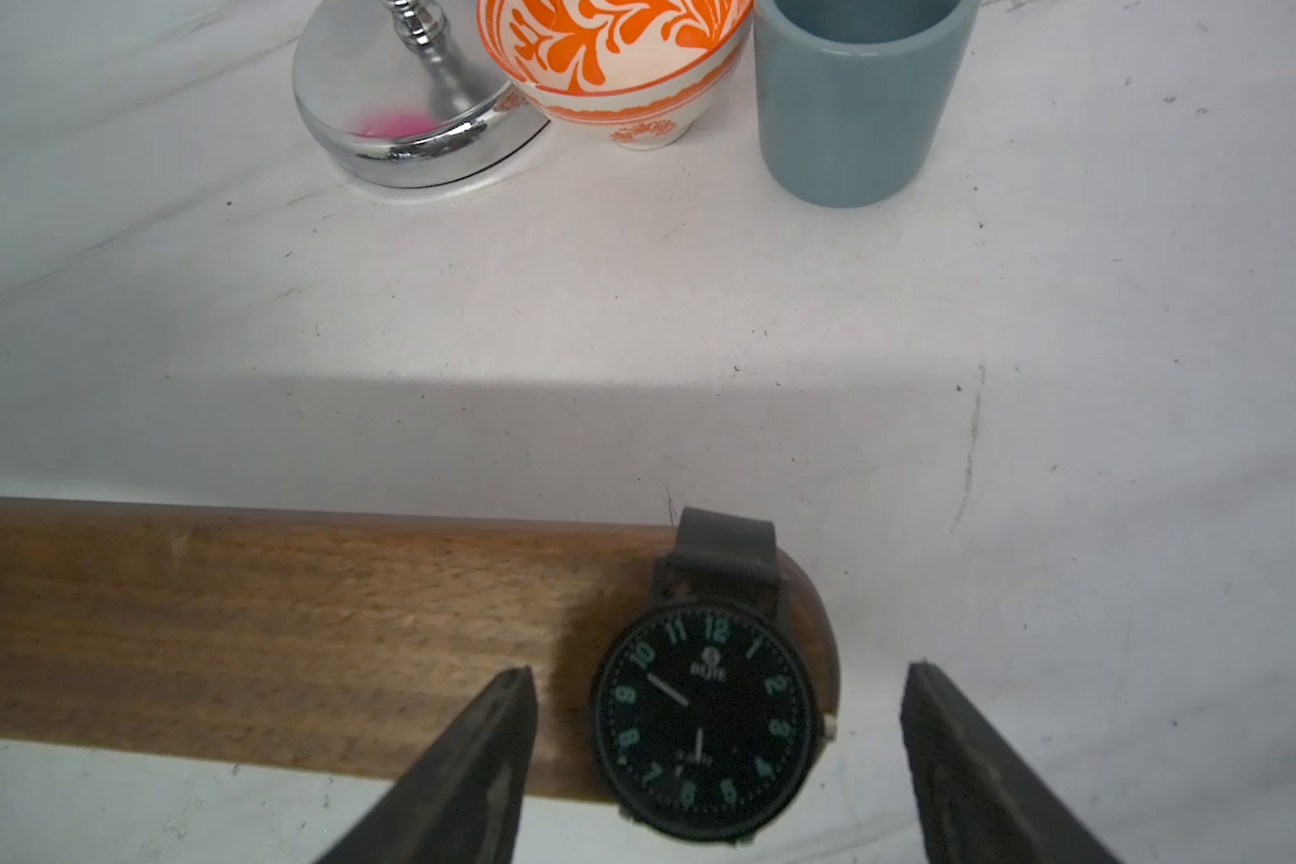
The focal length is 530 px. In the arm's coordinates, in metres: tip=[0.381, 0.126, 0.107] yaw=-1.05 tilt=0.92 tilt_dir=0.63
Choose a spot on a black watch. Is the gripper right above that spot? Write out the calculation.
Black watch: at (705, 715)
Spot straight below the gripper: (717, 699)
Error right in the image ≈ -0.002 m
Error up in the image ≈ -0.002 m
Image right, in the arm's axes = (cos(yaw), sin(yaw)) = (cos(-1.05), sin(-1.05)) = (0.498, -0.867)
Image up, in the arm's axes = (-sin(yaw), cos(yaw)) = (0.867, 0.498)
Move = error right · image right + error up · image up = -0.002 · (0.498, -0.867) + (-0.002) · (0.867, 0.498) = (-0.003, 0.001) m
Goal = tip + move = (0.381, 0.126) + (-0.003, 0.001) = (0.378, 0.127) m
Length of the move = √((-0.003)² + 0.001²) = 0.003 m
Lined up (within 0.02 m)? 0.003 < 0.02, so yes
